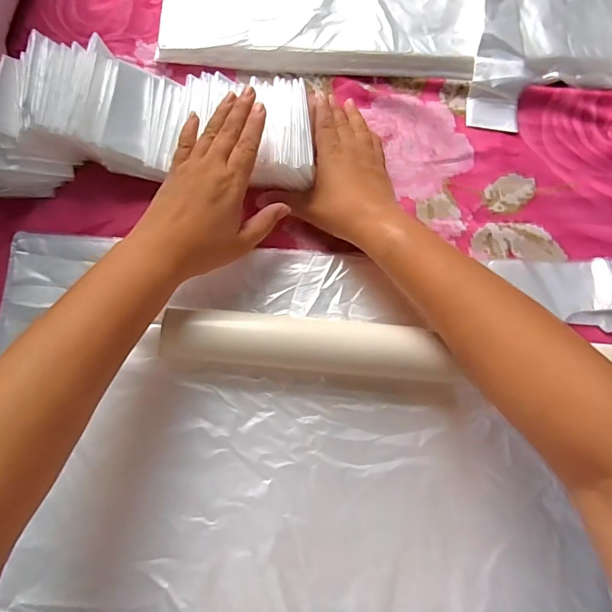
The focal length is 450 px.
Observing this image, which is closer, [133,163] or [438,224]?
[133,163]

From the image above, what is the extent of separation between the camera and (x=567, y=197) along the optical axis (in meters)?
0.426

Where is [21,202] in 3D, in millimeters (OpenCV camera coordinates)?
(-259, -94, 379)

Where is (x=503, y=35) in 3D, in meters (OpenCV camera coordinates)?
(0.193, -0.267, 0.431)

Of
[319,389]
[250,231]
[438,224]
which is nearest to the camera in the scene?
[250,231]

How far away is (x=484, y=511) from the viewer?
14.66 inches

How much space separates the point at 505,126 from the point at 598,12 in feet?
0.531

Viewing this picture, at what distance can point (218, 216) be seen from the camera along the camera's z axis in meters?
0.315

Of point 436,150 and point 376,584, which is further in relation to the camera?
point 436,150

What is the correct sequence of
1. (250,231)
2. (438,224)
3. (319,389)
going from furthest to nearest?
(438,224), (319,389), (250,231)

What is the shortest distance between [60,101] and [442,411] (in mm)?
400

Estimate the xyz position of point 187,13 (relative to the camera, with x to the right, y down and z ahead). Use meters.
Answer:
(-0.122, -0.302, 0.418)

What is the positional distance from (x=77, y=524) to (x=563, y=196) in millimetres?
482

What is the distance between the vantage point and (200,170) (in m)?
0.318

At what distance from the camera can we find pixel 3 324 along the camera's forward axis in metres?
0.359

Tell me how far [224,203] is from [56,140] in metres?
0.180

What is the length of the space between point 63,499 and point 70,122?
0.289m

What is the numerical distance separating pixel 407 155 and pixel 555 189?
0.135 meters

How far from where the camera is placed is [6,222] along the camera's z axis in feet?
1.222

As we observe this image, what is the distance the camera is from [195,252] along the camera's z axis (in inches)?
12.23

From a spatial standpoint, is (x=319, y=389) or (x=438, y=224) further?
(x=438, y=224)

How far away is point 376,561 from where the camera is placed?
354 millimetres

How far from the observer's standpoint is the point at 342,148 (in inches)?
14.92
